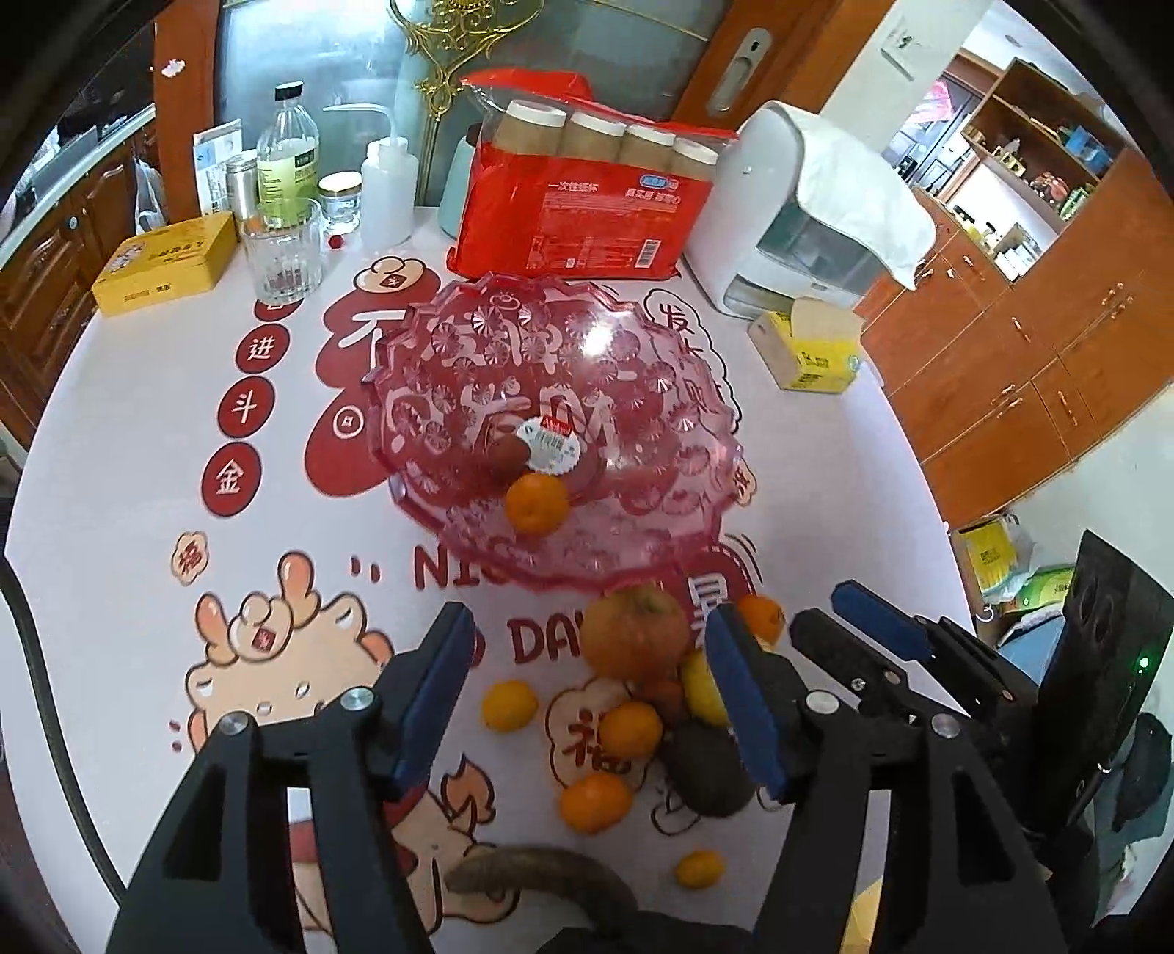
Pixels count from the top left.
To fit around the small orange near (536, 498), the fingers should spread 4 centimeters.
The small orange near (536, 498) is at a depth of 28 centimeters.
